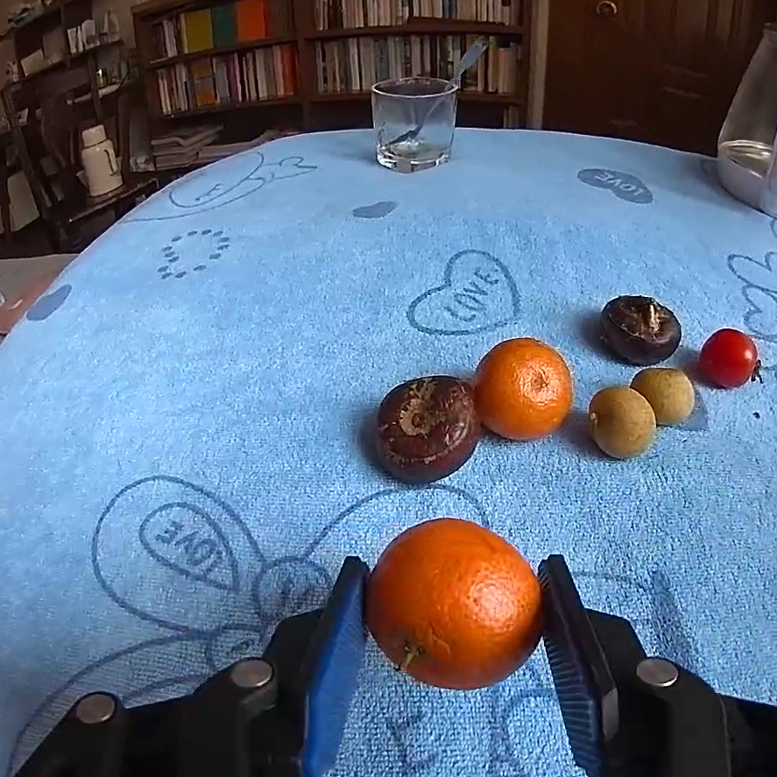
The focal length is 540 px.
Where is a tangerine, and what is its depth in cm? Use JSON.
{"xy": [451, 591], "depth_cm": 9.9}
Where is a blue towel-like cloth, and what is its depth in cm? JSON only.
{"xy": [154, 476], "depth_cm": 19.4}
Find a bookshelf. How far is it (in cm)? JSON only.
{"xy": [291, 50], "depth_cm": 160.1}
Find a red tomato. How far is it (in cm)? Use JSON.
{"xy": [729, 363], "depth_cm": 23.0}
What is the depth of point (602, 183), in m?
0.420
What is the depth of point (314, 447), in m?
0.209
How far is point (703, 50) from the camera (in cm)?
144.5
